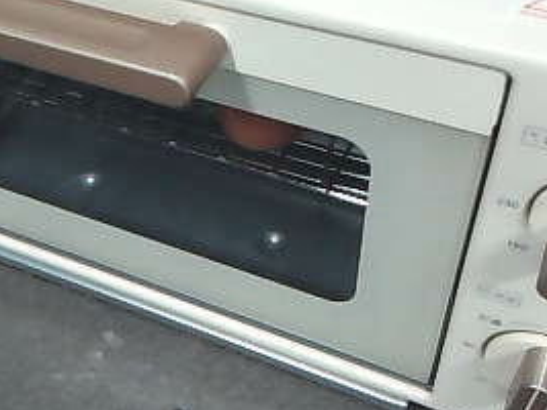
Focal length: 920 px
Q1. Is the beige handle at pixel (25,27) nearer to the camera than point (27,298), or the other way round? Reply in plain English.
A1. Checking point (27,298) against the beige handle at pixel (25,27), the one with less depth is the beige handle at pixel (25,27).

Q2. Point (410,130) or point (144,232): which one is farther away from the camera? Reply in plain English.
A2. In terms of distance to the camera, between point (410,130) and point (144,232) the larger belongs to point (144,232).

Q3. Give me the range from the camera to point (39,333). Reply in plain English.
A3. From the lens, point (39,333) is about 42.5 centimeters away.

